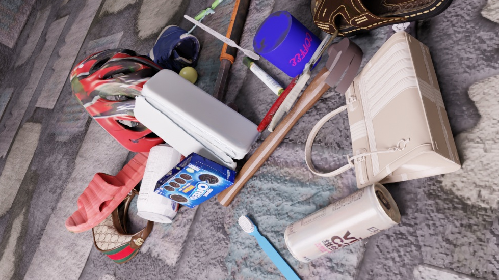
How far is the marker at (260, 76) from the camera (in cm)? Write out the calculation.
Edge pixels: (243, 57), (281, 93)
Actual size across the line of sight: about 9.4 cm
Size in the image = sqrt((281 - 243)^2 + (93 - 57)^2) = 52 px
Focal length: about 470 px
Distance from the camera = focal length * actual size / size in the image = 470 * 9.4 / 52 = 85.0 cm
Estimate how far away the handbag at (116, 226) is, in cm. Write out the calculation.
Edge pixels: (93, 236), (138, 192)
Actual size across the line of sight: about 13.2 cm
Size in the image = sqrt((138 - 93)^2 + (236 - 192)^2) = 63 px
Distance from the camera = focal length * actual size / size in the image = 470 * 13.2 / 63 = 98.5 cm
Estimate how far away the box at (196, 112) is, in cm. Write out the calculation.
Edge pixels: (141, 89), (244, 156)
Actual size across the line of sight: about 21.2 cm
Size in the image = sqrt((244 - 141)^2 + (156 - 89)^2) = 123 px
Distance from the camera = focal length * actual size / size in the image = 470 * 21.2 / 123 = 81.0 cm
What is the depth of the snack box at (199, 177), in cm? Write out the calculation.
Edge pixels: (154, 190), (235, 172)
Actual size across the line of sight: about 14.1 cm
Size in the image = sqrt((235 - 154)^2 + (190 - 172)^2) = 83 px
Distance from the camera = focal length * actual size / size in the image = 470 * 14.1 / 83 = 79.8 cm
